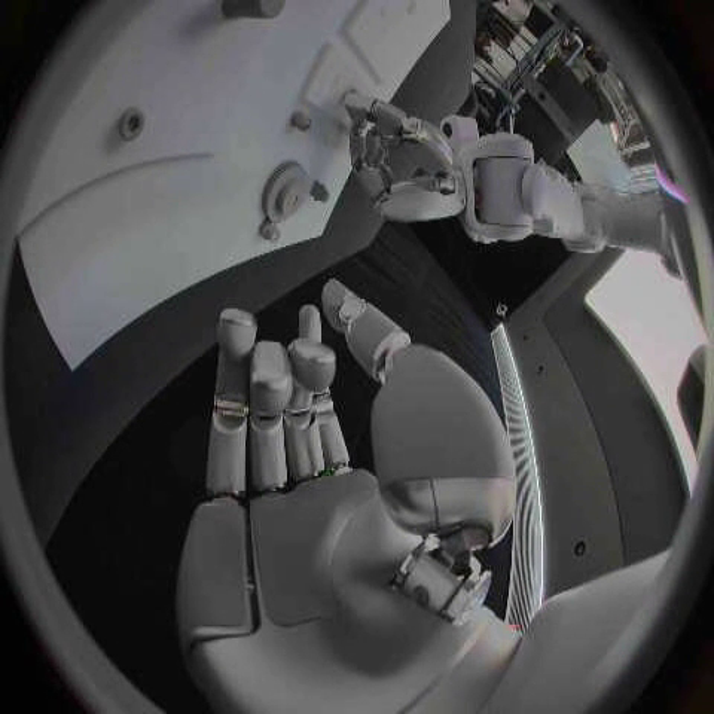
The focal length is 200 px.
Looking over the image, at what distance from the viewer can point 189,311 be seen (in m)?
0.187

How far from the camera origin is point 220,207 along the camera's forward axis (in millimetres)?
137

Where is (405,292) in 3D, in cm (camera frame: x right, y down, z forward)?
(43.2, -41.3, 154.4)

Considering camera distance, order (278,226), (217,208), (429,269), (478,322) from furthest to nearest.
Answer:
(478,322) > (429,269) > (278,226) > (217,208)

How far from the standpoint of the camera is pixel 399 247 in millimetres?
1772

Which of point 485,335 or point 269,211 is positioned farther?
point 485,335

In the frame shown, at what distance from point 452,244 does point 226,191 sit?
263.8 cm

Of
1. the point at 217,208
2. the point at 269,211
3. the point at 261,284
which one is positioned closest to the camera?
the point at 217,208

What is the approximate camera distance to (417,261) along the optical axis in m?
1.908

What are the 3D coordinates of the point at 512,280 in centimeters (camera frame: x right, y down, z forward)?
(209.7, -79.3, 204.0)

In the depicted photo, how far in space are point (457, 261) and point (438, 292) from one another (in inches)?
26.12

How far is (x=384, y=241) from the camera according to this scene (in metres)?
1.634

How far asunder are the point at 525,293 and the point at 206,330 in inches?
125.48

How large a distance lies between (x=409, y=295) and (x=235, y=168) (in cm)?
158.8

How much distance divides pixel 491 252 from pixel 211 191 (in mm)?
2837

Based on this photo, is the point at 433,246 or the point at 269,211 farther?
the point at 433,246

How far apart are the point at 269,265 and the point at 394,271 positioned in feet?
4.695

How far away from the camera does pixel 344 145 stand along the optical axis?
0.700ft

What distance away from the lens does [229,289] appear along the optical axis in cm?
23.5

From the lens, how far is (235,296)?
258mm

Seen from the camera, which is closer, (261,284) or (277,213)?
(277,213)

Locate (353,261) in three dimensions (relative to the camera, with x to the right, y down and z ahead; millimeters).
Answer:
(12, -508, 1274)

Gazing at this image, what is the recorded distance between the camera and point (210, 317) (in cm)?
23.0
